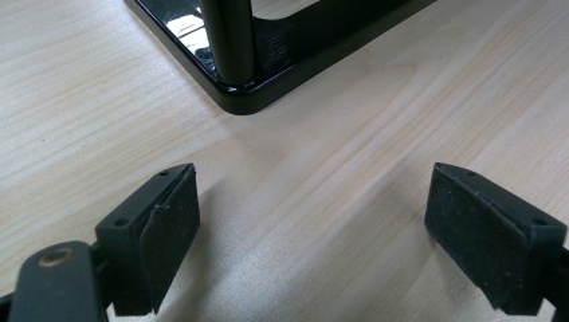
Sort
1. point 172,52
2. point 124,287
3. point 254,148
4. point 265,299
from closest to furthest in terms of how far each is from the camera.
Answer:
point 124,287
point 265,299
point 254,148
point 172,52

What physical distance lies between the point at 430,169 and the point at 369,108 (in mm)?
35

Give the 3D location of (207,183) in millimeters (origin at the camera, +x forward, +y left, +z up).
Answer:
(109, 29, -8)

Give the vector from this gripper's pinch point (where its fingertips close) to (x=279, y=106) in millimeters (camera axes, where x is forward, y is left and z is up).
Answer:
(12, 12, 31)

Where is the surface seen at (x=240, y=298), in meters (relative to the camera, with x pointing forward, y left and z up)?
(0.091, 0.014, -0.043)

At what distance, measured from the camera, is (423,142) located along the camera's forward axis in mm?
118

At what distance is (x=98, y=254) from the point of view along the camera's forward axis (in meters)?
0.060

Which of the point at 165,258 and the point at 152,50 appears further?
the point at 152,50

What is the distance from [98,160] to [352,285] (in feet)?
0.341

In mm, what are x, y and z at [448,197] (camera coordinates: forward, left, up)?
(79, -44, -10)

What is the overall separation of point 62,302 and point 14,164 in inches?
3.79

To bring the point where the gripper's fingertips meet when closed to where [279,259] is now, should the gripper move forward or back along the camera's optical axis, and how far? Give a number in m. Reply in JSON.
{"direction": "back", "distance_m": 0.017}

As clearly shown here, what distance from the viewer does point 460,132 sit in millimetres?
120

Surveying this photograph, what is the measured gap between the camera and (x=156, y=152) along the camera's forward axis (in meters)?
0.114

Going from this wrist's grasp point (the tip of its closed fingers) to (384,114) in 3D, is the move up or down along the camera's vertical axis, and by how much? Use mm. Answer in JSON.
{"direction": "up", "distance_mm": 27}

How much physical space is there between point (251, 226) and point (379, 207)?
46 mm

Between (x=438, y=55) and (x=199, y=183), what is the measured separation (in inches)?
4.98

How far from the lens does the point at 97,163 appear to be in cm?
11.2

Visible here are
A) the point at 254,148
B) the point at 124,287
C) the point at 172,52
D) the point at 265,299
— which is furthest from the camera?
the point at 172,52

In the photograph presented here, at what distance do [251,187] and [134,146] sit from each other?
50 millimetres

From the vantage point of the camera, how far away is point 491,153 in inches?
4.54

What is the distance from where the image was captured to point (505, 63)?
0.139 metres

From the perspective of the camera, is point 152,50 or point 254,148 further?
point 152,50

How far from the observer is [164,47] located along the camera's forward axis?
14.1 cm

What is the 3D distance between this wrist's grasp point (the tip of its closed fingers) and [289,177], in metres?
0.009

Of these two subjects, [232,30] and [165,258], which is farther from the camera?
[232,30]

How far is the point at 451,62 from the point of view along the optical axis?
0.139 meters
